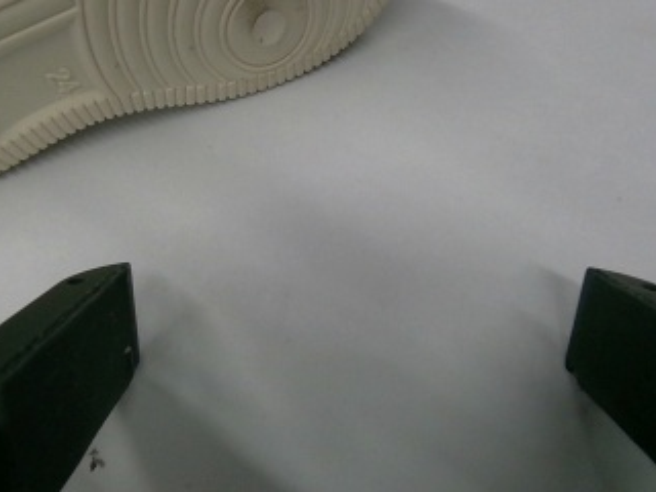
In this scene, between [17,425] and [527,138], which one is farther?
[527,138]

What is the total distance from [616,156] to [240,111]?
10.8cm

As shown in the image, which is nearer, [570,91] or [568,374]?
[568,374]

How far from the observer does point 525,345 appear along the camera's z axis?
106 millimetres

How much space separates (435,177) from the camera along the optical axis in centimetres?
12.4

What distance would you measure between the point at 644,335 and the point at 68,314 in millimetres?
87

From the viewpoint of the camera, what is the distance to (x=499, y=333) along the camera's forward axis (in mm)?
107

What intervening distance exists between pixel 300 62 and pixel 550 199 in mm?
82

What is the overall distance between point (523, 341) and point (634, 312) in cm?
3.7

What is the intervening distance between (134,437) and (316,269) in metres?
0.055

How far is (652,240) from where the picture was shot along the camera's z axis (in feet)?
0.378

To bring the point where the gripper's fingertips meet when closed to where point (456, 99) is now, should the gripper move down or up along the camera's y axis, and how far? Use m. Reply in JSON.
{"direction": "up", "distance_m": 0.051}

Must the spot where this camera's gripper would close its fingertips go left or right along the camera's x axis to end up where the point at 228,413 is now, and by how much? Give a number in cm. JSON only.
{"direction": "left", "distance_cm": 2.6}

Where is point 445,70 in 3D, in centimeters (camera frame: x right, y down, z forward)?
(3.7, -5.5, 14.2)

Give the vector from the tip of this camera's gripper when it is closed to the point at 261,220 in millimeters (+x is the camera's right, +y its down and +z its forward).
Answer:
(-21, -13, 6)

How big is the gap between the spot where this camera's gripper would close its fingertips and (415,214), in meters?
0.026

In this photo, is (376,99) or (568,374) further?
(376,99)

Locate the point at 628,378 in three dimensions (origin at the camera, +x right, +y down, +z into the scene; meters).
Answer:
(0.048, 0.021, 0.073)

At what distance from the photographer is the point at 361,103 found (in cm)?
13.7

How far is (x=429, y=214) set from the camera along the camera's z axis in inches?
4.70

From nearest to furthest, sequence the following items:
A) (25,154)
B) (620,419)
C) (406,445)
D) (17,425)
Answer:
(17,425) → (620,419) → (406,445) → (25,154)

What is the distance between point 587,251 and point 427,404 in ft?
0.188

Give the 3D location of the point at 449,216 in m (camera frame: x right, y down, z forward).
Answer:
(0.032, -0.008, 0.119)

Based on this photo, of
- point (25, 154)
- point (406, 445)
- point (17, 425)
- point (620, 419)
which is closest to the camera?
point (17, 425)

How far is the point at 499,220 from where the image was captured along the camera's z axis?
0.389 feet

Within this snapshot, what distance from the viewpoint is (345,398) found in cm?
10.0

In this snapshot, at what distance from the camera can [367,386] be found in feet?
0.332
